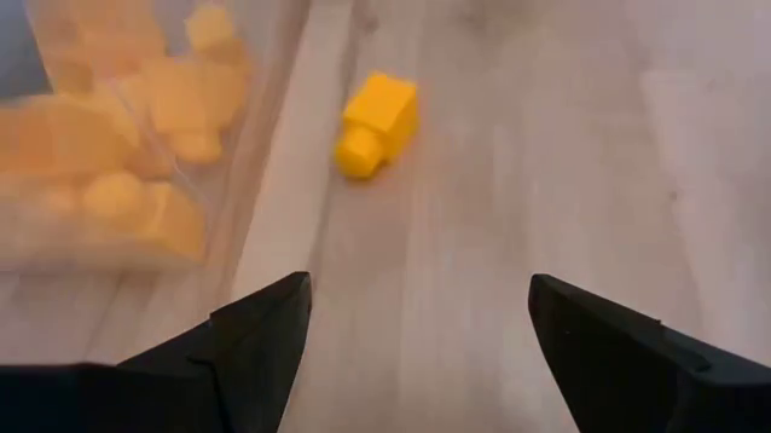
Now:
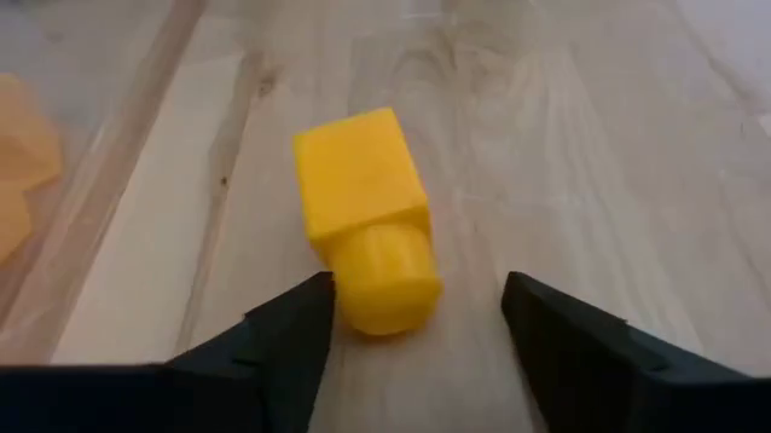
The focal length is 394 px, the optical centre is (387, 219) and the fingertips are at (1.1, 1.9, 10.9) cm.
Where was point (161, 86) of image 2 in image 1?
[301, 21]
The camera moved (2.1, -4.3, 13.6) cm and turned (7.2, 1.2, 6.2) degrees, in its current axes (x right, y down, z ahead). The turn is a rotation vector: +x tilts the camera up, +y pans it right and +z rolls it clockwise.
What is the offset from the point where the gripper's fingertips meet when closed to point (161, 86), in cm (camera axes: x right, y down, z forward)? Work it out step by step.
In image 1: (301, 21)
Lens distortion: small
With the camera's turn undone = (301, 21) rotated by (-7.2, -1.2, -6.2) degrees = (280, 89)
Parallax in x = 280 - 161 = 119 px
Pixels from centre = 280 - 387 = -107 px
Depth = (focal length * move right - pixels from centre * move ahead) / parallax = (394 * 2.1 - (-107) * 13.6) / 119 = (827.4 - (-1455.2)) / 119 = 2282.6 / 119 = 19.2 cm
Right of the camera: about -11.2 cm
Down from the camera: about -6.6 cm
From the fingertips = (right, down, depth) - fingertips = (-11.2, -6.6, 19.2) - (1.1, 1.9, 10.9) = (-12.3, -8.5, 8.3) cm
Between the fingers? no
